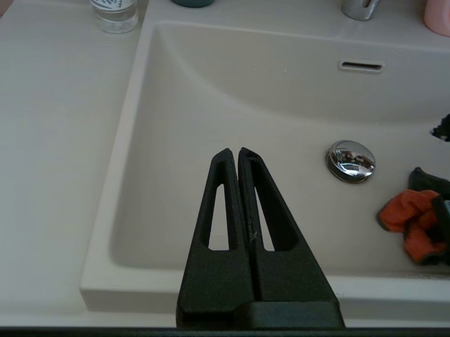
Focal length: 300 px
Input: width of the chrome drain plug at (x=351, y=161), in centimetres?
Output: 7.0 centimetres wide.
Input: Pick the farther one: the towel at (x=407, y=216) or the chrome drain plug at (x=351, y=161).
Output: Farther: the chrome drain plug
